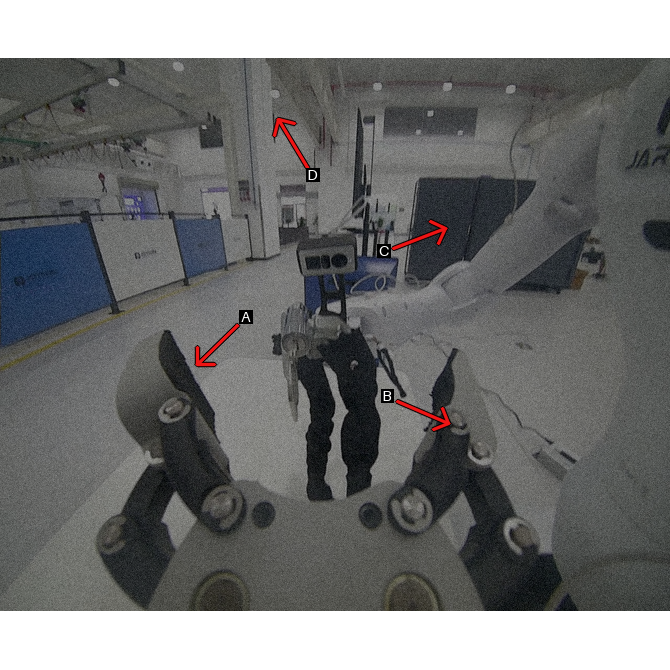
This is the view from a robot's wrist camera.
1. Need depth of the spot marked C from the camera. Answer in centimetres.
It's roughly 336 cm from the lens.
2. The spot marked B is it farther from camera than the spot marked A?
no
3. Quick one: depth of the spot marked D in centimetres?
About 603 cm from the camera.
